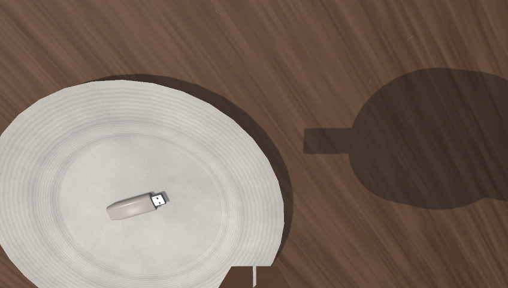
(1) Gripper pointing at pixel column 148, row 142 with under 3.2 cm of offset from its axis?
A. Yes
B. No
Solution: B
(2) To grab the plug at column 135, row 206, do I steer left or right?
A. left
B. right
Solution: A
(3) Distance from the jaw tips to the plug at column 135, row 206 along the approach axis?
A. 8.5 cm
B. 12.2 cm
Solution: B
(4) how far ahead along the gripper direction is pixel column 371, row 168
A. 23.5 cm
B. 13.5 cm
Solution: B
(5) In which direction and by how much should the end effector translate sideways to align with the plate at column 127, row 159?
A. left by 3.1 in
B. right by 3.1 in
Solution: A
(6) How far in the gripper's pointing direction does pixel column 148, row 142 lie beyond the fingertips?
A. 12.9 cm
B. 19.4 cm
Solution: A
